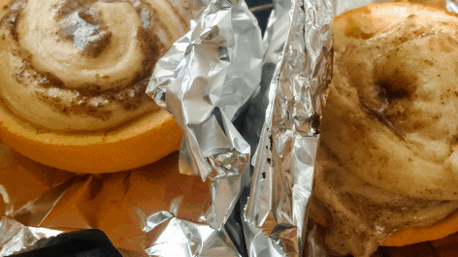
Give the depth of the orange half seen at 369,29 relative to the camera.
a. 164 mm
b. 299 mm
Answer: b
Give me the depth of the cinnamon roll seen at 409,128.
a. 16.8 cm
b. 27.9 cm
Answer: b
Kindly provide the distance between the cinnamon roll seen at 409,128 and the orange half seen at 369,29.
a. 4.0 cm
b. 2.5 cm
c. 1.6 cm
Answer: a
